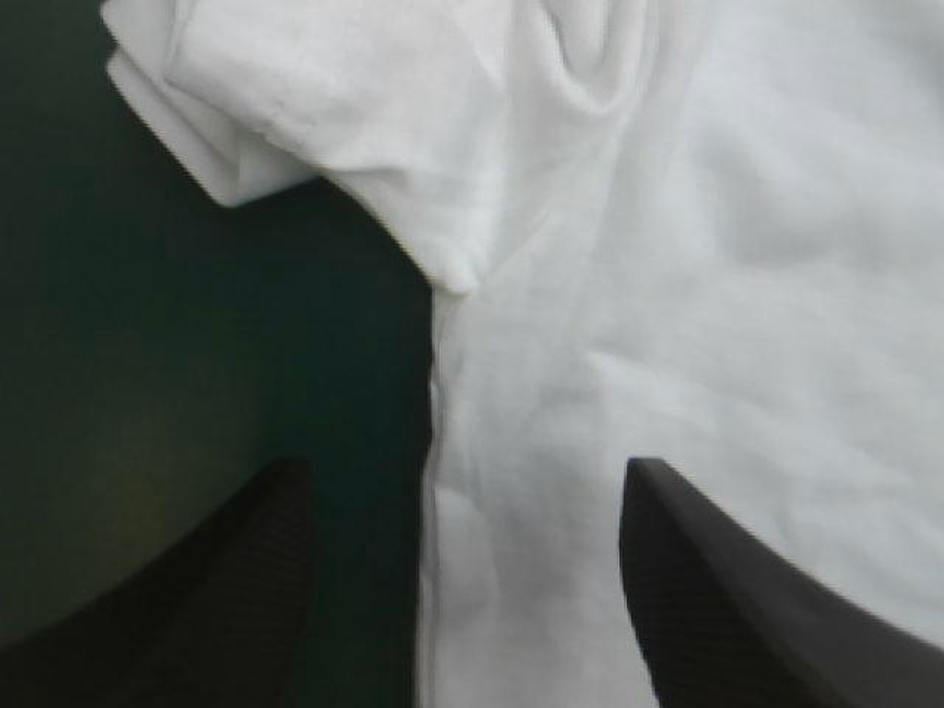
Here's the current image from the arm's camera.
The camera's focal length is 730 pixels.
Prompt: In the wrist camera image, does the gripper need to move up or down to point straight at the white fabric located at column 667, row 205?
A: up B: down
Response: A: up

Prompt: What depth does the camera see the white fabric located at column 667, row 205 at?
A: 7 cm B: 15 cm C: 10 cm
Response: B: 15 cm

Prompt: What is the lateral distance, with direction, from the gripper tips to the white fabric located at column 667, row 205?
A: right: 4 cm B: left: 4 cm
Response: A: right: 4 cm

